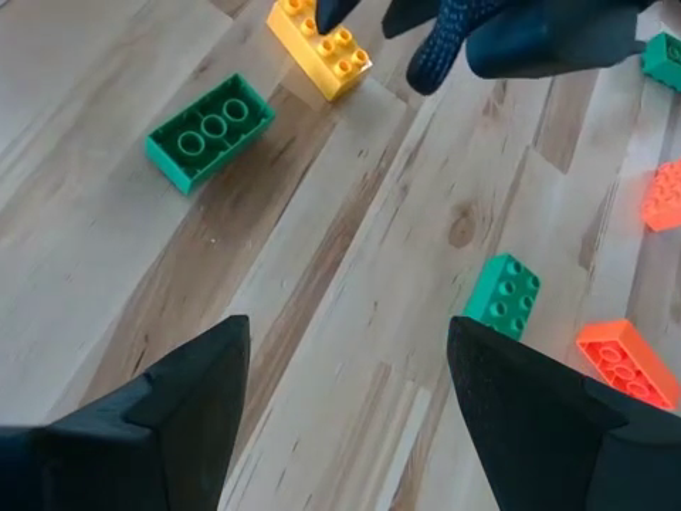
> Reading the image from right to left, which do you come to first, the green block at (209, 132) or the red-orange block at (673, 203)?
the red-orange block
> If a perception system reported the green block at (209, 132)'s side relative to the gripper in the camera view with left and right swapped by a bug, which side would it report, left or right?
right
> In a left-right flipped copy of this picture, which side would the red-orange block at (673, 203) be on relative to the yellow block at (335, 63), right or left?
left
